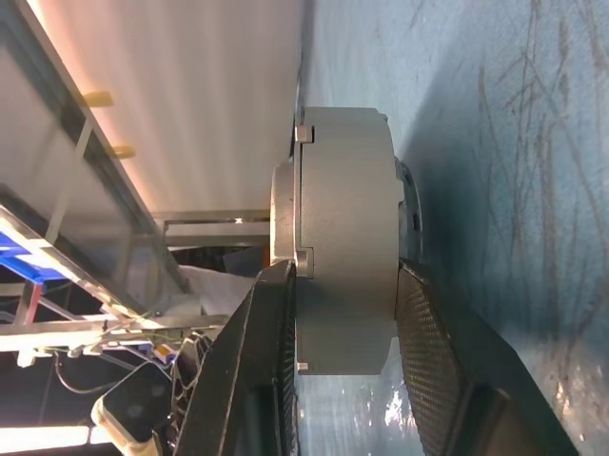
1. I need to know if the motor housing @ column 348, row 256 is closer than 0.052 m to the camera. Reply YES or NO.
NO
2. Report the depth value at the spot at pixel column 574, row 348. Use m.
Looks like 0.078 m.
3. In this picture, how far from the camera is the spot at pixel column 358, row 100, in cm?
About 25.9 cm from the camera.
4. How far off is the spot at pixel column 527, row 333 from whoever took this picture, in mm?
Roughly 91 mm.
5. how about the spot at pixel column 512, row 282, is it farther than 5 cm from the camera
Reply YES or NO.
YES
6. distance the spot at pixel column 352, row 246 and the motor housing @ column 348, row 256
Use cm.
That's roughly 0.3 cm.
